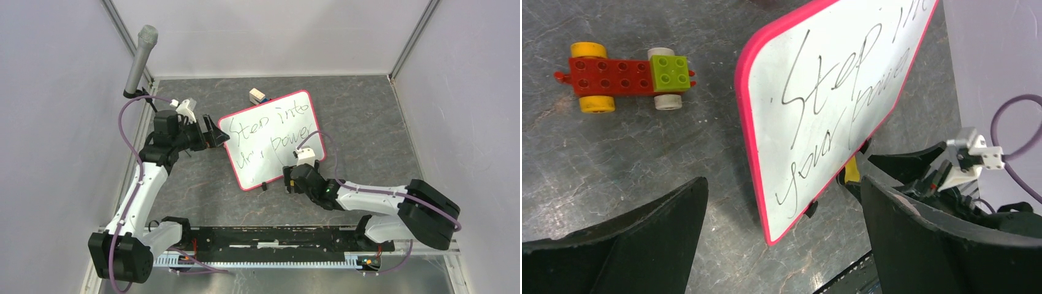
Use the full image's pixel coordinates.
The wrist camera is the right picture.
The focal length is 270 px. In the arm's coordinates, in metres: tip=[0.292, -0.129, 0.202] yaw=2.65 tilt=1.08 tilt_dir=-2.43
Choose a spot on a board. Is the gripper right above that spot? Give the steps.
Board: pixel (829, 104)
Where the gripper would land: (693, 175)
Offset right in the picture ≈ 0.087 m
Offset up in the picture ≈ 0.066 m
Picture right, in the arm's axes = (cos(yaw), sin(yaw)) = (cos(2.65), sin(2.65)) = (-0.882, 0.472)
Picture up, in the arm's axes = (-sin(yaw), cos(yaw)) = (-0.472, -0.882)
Move = offset right · picture right + offset up · picture up = 0.087 · (-0.882, 0.472) + 0.066 · (-0.472, -0.882) = (-0.108, -0.017) m
New position = tip + move = (0.292, -0.129) + (-0.108, -0.017) = (0.184, -0.146) m
Distance to move = √((-0.108)² + (-0.017)²) = 0.109 m
Lined up (within 0.02 m)? 0.109 ≥ 0.02, so no
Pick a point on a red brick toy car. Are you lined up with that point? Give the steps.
Red brick toy car: pixel (623, 75)
Where the gripper would land: (693, 175)
Offset right in the picture ≈ -0.075 m
Offset up in the picture ≈ 0.095 m
Picture right, in the arm's axes = (cos(yaw), sin(yaw)) = (cos(2.65), sin(2.65)) = (-0.882, 0.472)
Picture up, in the arm's axes = (-sin(yaw), cos(yaw)) = (-0.472, -0.882)
Move = offset right · picture right + offset up · picture up = -0.075 · (-0.882, 0.472) + 0.095 · (-0.472, -0.882) = (0.021, -0.119) m
New position = tip + move = (0.292, -0.129) + (0.021, -0.119) = (0.313, -0.248) m
Distance to move = √(0.021² + (-0.119)²) = 0.121 m
Lined up (within 0.02 m)? 0.121 ≥ 0.02, so no
